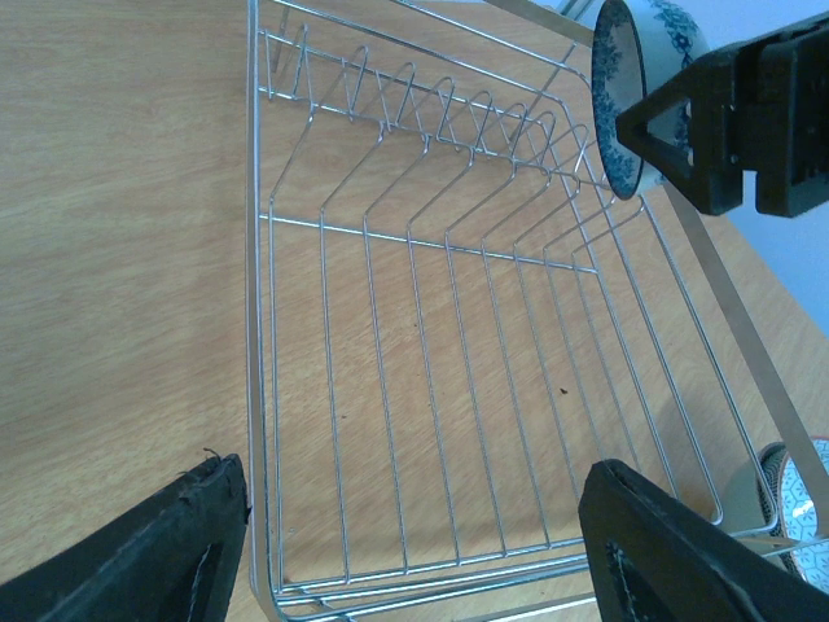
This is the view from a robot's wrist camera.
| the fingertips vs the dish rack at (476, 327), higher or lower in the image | Lower. |
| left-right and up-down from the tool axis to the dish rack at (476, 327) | Right: 1.7 inches, down: 3.9 inches. |
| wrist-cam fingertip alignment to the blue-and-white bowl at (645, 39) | Right: 4.5 inches, up: 3.3 inches. |
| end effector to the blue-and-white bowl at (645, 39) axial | 8.6 inches. |
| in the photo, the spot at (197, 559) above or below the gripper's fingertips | Below. |
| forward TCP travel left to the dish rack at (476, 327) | 9.9 inches. |
